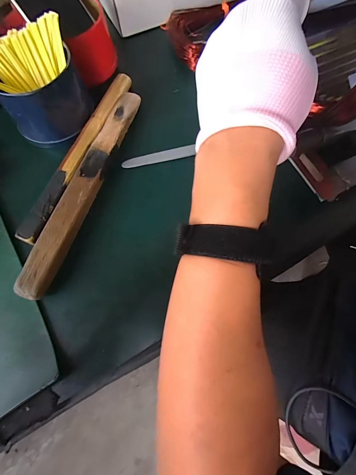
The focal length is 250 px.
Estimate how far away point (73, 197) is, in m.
0.277
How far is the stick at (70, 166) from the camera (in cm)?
30.7
